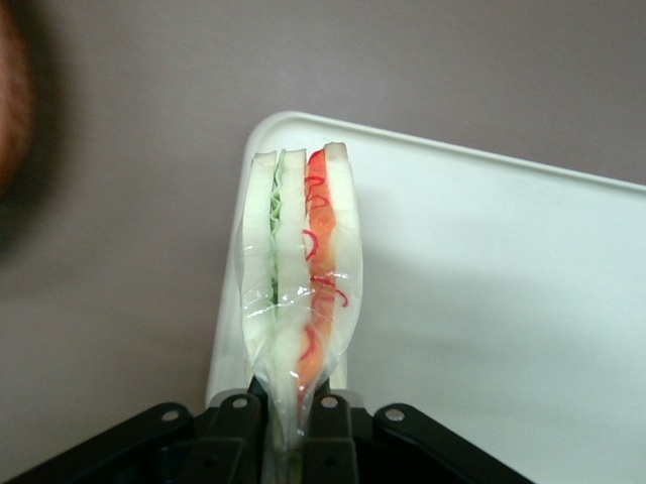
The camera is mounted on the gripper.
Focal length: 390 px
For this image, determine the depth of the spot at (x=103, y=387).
Depth: 333 mm.
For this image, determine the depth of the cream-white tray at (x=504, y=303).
Depth: 299 mm.
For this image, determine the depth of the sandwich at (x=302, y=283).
Depth: 141 mm.
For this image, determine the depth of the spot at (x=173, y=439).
Depth: 104 mm.
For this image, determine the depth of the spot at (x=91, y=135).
Depth: 293 mm.
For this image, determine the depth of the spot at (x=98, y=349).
Depth: 327 mm.
